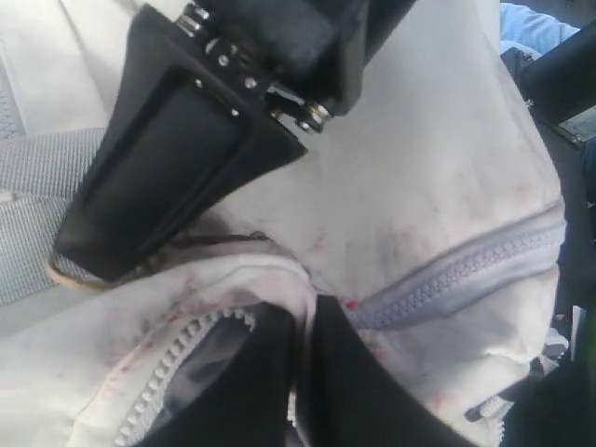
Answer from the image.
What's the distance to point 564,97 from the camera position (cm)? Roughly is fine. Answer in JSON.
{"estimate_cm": 44}
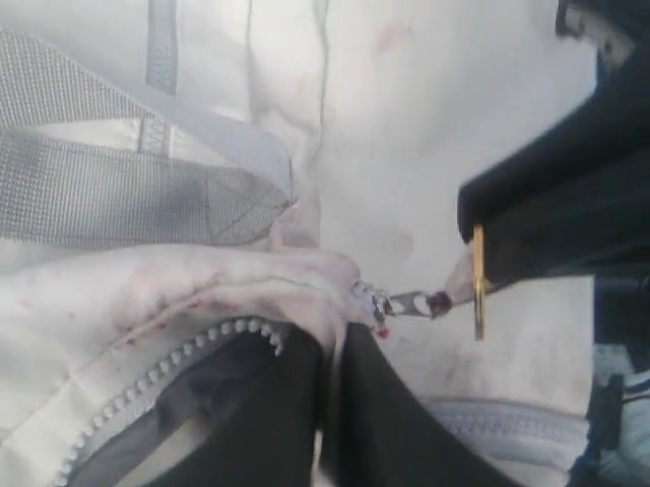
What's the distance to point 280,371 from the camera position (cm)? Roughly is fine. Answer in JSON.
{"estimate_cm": 9}
